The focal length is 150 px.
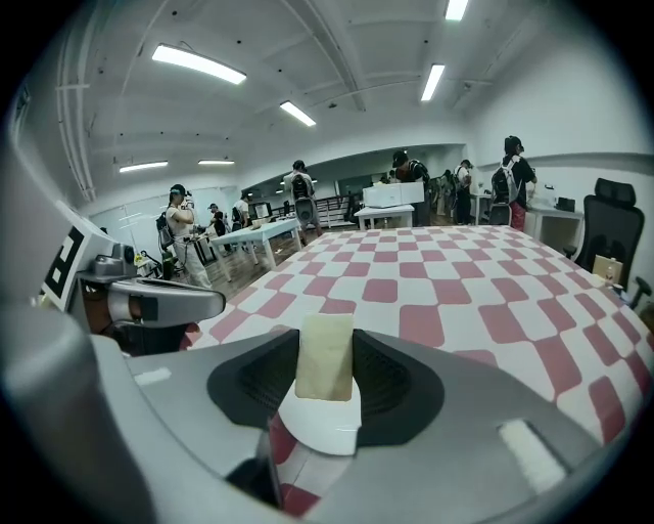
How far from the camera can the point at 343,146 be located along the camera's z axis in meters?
3.836

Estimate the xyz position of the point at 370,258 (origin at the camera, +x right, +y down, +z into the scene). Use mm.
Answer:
(129, 7, 461)

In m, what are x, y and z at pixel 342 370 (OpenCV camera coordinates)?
(0.010, 0.075, 0.087)

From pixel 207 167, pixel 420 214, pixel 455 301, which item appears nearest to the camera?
pixel 455 301

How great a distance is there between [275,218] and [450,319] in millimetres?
5107

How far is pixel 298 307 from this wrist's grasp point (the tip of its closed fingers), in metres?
0.207

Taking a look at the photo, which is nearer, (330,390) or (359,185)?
(330,390)

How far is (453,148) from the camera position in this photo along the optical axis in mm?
3179

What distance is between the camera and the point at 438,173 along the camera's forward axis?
3.959 m

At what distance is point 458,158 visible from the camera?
10.288ft

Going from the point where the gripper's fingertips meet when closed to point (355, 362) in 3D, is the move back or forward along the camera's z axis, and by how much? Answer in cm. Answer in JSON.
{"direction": "back", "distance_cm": 1.8}

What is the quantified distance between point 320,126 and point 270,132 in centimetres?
173.1

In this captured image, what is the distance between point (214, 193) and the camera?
15.378ft

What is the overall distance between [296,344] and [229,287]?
265.7cm

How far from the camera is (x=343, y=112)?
10.971ft

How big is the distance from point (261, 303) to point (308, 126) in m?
5.249

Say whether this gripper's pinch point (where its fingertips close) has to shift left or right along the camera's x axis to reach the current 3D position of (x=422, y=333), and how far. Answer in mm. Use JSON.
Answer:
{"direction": "right", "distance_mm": 141}

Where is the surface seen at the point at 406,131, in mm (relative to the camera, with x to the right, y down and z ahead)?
(2040, -3245, 3136)

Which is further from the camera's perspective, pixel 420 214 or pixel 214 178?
pixel 214 178

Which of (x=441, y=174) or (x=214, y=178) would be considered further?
(x=214, y=178)

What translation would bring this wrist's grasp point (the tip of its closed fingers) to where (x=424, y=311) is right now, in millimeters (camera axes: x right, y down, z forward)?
(166, 38, 116)

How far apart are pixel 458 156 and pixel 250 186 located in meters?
7.006

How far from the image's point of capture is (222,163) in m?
3.956

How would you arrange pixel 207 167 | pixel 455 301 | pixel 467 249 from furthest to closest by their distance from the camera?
pixel 207 167 → pixel 467 249 → pixel 455 301

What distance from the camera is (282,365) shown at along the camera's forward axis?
7.7 centimetres

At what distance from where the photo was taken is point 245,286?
2.150 meters

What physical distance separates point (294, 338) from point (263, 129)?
5.749 metres
